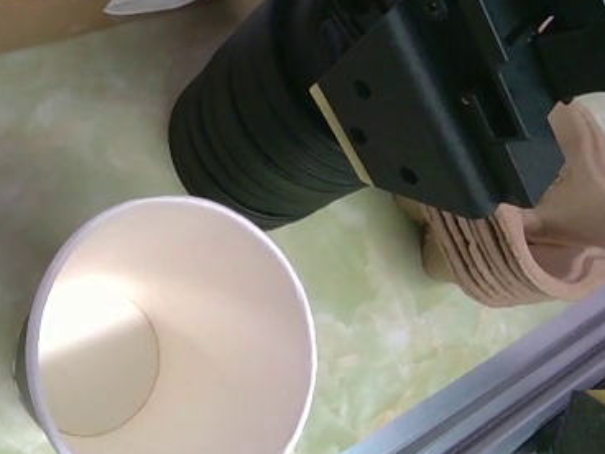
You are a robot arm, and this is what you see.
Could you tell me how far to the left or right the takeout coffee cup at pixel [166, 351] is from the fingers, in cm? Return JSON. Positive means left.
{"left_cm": 3.5}
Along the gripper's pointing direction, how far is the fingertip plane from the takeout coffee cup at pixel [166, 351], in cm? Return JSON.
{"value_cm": 14.1}
